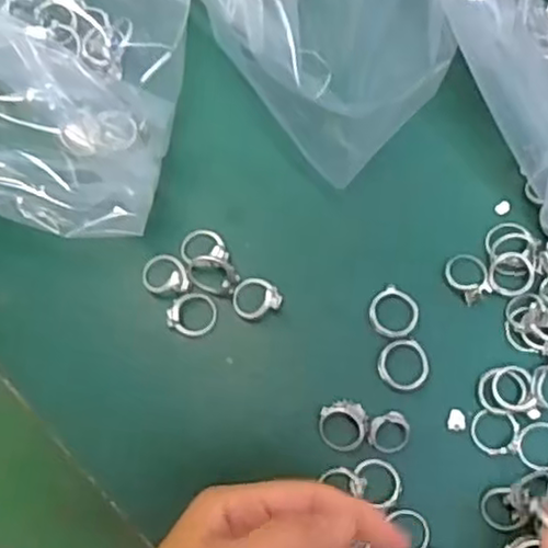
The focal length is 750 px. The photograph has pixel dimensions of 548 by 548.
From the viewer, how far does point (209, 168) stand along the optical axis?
0.363 meters

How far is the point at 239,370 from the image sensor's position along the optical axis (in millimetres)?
340

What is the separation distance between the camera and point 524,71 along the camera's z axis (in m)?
0.313

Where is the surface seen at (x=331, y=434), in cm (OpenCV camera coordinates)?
(2.6, 7.2, 32.9)

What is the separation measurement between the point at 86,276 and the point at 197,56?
0.120 metres

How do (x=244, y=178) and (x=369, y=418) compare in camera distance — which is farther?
(x=244, y=178)

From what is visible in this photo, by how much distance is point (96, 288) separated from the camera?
344 millimetres

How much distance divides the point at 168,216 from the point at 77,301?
0.192 feet

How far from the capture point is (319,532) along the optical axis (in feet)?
0.826

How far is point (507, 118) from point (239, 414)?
0.565 feet

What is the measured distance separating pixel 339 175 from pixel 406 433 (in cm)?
11.9

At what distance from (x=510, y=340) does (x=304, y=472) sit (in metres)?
0.111

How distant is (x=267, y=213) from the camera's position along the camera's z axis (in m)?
0.358

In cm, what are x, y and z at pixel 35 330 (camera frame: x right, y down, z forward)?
(-10.9, 2.6, 34.0)

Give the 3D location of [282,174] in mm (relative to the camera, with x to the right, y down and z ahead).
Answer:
(4, -47, 361)

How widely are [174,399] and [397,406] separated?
0.101 m

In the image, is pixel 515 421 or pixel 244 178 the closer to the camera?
pixel 515 421

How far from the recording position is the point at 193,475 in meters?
0.331

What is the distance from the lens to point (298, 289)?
0.349 metres

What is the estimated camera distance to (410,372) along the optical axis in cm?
33.4
